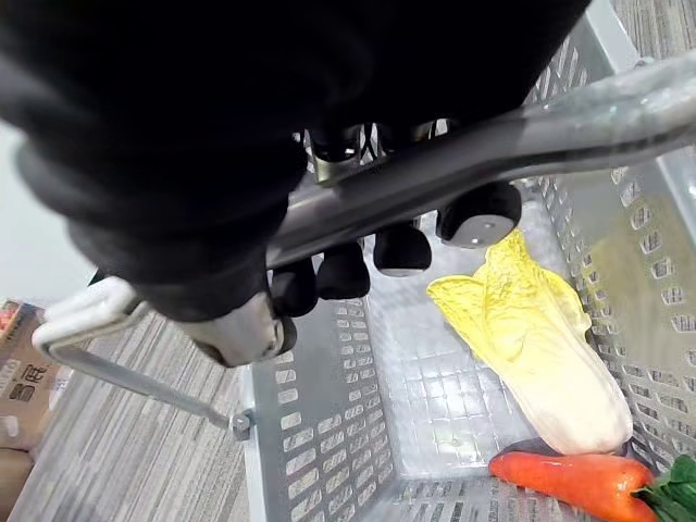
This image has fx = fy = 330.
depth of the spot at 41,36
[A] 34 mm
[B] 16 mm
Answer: A
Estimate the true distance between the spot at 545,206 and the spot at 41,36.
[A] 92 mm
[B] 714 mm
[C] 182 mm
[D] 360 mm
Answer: D
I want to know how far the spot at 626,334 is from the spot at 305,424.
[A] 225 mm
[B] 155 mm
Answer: A
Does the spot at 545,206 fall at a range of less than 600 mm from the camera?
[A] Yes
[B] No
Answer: A
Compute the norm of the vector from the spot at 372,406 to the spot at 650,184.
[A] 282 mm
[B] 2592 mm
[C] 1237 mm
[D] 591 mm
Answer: A
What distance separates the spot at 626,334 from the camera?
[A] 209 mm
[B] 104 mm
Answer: A
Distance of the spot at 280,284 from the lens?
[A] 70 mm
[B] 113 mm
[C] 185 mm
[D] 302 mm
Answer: B
